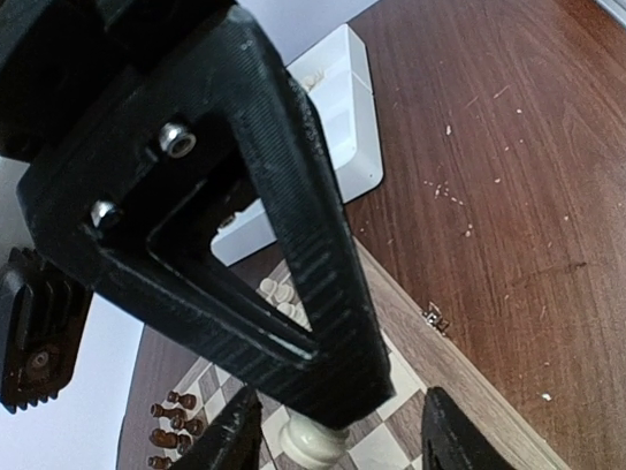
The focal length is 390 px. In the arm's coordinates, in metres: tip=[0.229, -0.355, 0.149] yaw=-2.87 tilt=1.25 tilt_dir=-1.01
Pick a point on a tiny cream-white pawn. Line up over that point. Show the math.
Tiny cream-white pawn: at (311, 444)
Where the gripper would land: (343, 405)
Error right in the image ≈ 0.006 m (measured in the arm's xy plane; from this camera angle, the point appears left of the landing spot)
Error up in the image ≈ -0.013 m
Image right, in the arm's axes = (cos(yaw), sin(yaw)) = (cos(-2.87), sin(-2.87)) = (-0.963, -0.268)
Image up, in the arm's axes = (-sin(yaw), cos(yaw)) = (0.268, -0.963)
Move = error right * image right + error up * image up = 0.006 * (-0.963, -0.268) + (-0.013) * (0.268, -0.963) = (-0.009, 0.011) m
Target = tip + move = (0.229, -0.355) + (-0.009, 0.011) = (0.220, -0.344) m
Distance to move = sqrt((-0.009)^2 + 0.011^2) = 0.014 m
Already lined up (within 0.02 m)? 0.014 < 0.02, so yes
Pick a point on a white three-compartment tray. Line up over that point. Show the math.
White three-compartment tray: at (357, 148)
Where the gripper would land: (343, 405)
Error right in the image ≈ -0.059 m (measured in the arm's xy plane; from this camera angle, the point appears right of the landing spot)
Error up in the image ≈ 0.226 m
Image right, in the arm's axes = (cos(yaw), sin(yaw)) = (cos(-2.87), sin(-2.87)) = (-0.963, -0.268)
Image up, in the arm's axes = (-sin(yaw), cos(yaw)) = (0.268, -0.963)
Move = error right * image right + error up * image up = -0.059 * (-0.963, -0.268) + 0.226 * (0.268, -0.963) = (0.117, -0.202) m
Target = tip + move = (0.229, -0.355) + (0.117, -0.202) = (0.346, -0.557) m
Distance to move = sqrt(0.117^2 + (-0.202)^2) = 0.233 m
Already lined up (within 0.02 m)? 0.233 >= 0.02, so no
